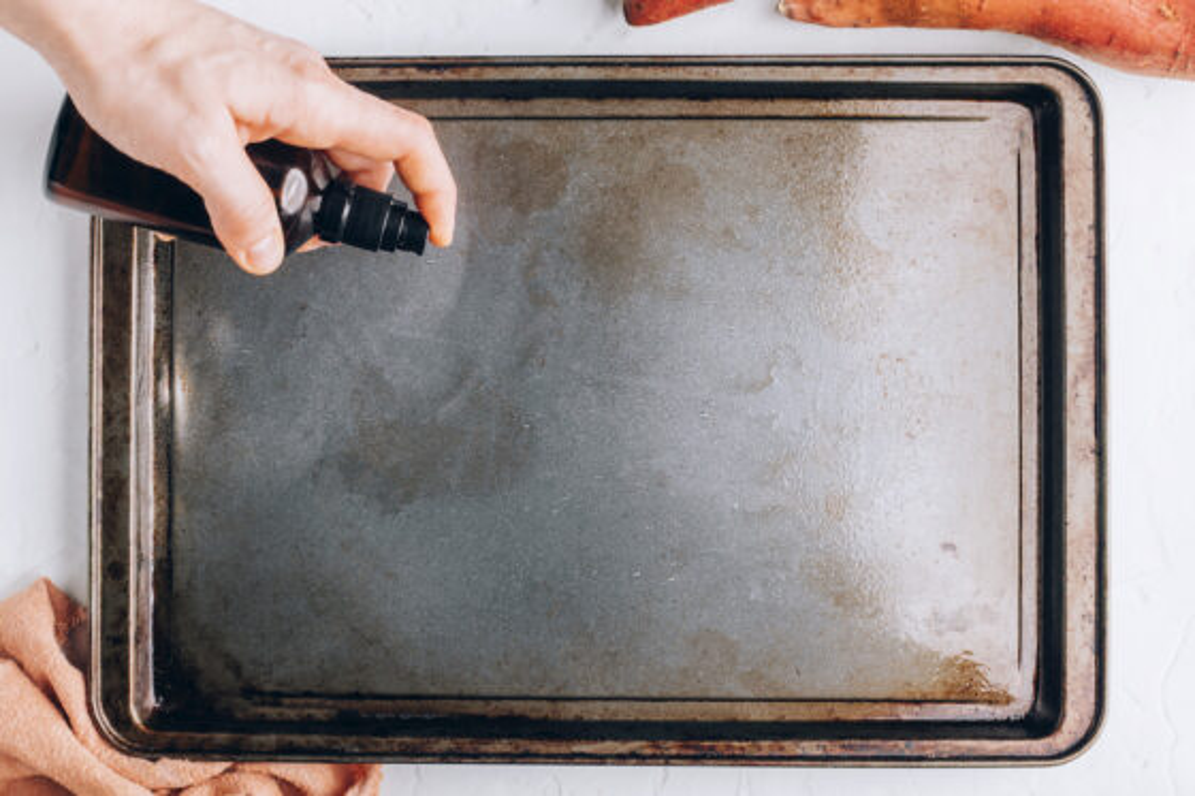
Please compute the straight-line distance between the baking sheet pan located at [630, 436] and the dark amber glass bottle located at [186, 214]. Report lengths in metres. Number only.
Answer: 0.207
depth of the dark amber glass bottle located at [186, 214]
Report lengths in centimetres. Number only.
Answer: 36.2
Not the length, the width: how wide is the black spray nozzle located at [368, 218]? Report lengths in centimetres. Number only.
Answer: 2.1
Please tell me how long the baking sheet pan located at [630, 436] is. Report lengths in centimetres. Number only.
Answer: 46.5
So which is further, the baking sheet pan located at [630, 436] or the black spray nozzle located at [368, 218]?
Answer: baking sheet pan
